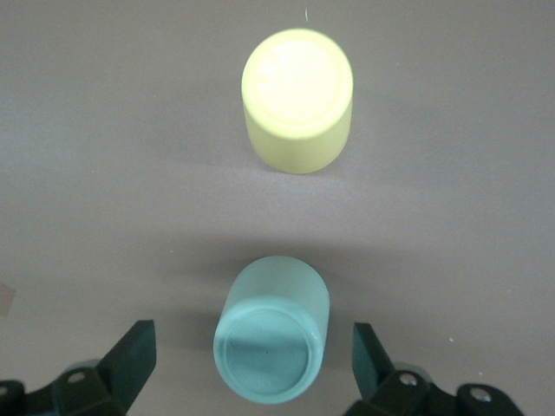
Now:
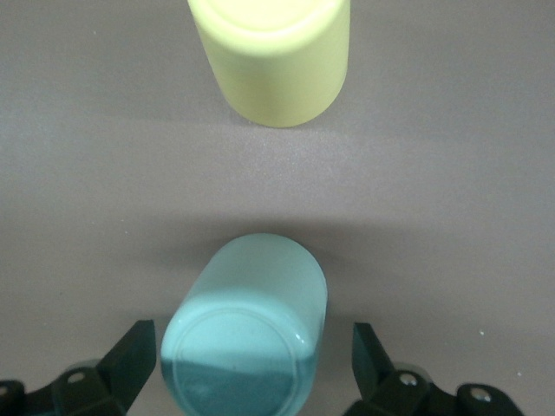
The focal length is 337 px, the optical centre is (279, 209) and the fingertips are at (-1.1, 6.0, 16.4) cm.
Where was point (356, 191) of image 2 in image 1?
[354, 225]
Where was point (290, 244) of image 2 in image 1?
[303, 265]
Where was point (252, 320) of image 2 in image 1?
[281, 319]
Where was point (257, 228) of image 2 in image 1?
[276, 251]
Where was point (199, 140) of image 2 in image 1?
[233, 181]
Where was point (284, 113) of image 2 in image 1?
[301, 167]
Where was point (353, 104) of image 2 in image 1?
[353, 158]
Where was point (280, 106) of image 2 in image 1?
[299, 163]
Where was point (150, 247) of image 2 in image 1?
[190, 263]
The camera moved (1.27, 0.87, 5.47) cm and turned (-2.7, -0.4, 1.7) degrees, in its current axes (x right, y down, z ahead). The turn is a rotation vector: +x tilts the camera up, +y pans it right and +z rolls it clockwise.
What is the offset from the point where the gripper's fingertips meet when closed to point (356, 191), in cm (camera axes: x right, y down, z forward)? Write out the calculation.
Match in image 1: (354, 225)
Lens distortion: small
With the camera's turn undone = (354, 225) rotated by (2.7, 0.4, -1.7) degrees = (357, 207)
Disparity in y = 207 − 191 = 16 px
Pixels from centre = 207 − 209 = -2 px
Depth = (focal length × move down − pixels from centre × move ahead) / disparity = (337 × 0.87 − (-2) × 5.47) / 16 = (293.19 − (-10.94)) / 16 = 304.13 / 16 = 19.0 cm
Right of the camera = (x − centre x) × depth / focal length = (356 − 279) × 19.0 / 337 = 4.3 cm
Down from the camera = (y − centre y) × depth / focal length = (191 − 209) × 19.0 / 337 = -1.0 cm
From the fingertips = (right, down, depth) − fingertips = (4.3, -1.0, 19.0) − (-1.1, 6.0, 16.4) = (5.4, -7.0, 2.6) cm
Between the fingers? no
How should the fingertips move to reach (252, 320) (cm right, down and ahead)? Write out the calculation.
Match in image 1: (281, 319)
Lens distortion: small
With the camera's turn undone = (281, 319) rotated by (2.7, 0.4, -1.7) degrees = (286, 302)
Disparity in x = 286 − 252 = 34 px
Pixels from centre = 286 − 279 = 7 px
Depth = (focal length × move right − pixels from centre × move ahead) / disparity = (337 × 1.27 − 7 × 5.47) / 34 = (427.99 − 38.29) / 34 = 389.7 / 34 = 11.5 cm
Right of the camera = (x − centre x) × depth / focal length = (252 − 279) × 11.5 / 337 = -0.9 cm
Down from the camera = (y − centre y) × depth / focal length = (320 − 209) × 11.5 / 337 = 3.8 cm
From the fingertips = (right, down, depth) − fingertips = (-0.9, 3.8, 11.5) − (-1.1, 6.0, 16.4) = (0.2, -2.2, -4.9) cm
Between the fingers? no
